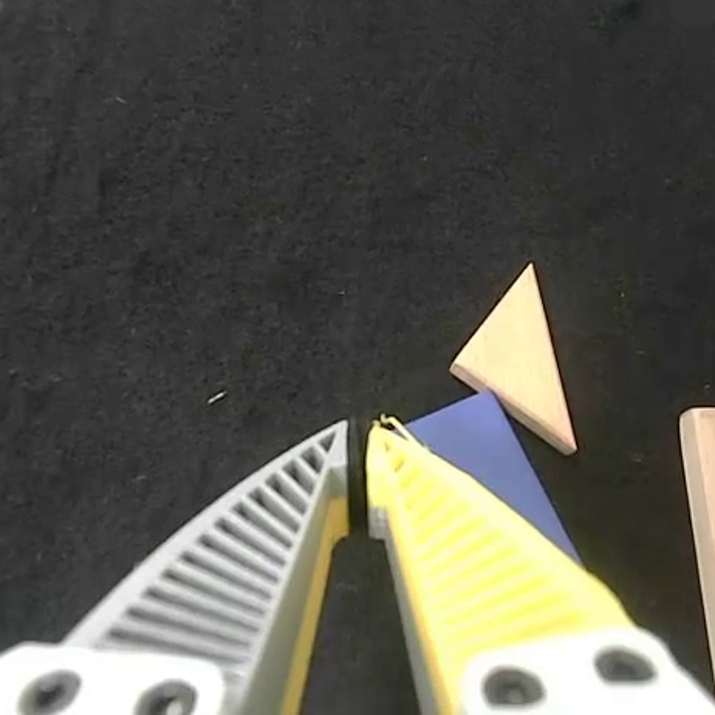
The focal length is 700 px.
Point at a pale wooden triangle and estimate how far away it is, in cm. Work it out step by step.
Pixel: (520, 359)
Opposite edges: (460, 380), (555, 357)
Size in pixels = sqrt((555 - 460)^2 + (380 - 357)^2) = 98 px
Physical size: about 2.4 cm
Depth = focal length * physical size / size in pixels = 700 * 2.4 / 98 = 17.1 cm
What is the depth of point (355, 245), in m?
0.186
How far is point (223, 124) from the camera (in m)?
0.198
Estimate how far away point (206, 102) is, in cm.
20.1
